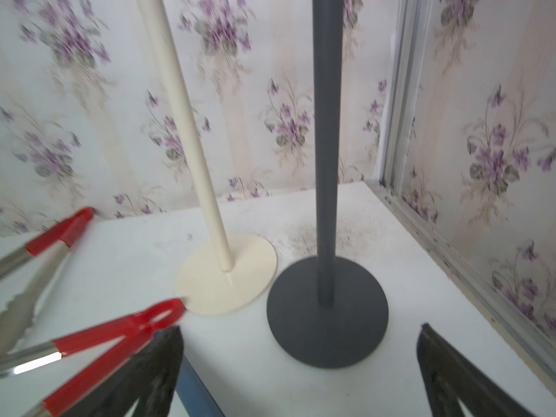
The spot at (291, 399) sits 20.4 centimetres from the camera.
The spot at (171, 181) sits 51.8 centimetres from the camera.
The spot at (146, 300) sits 31.1 centimetres from the camera.
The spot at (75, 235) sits 44.1 centimetres from the camera.
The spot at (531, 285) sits 26.7 centimetres from the camera.
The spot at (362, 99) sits 47.6 centimetres from the camera.
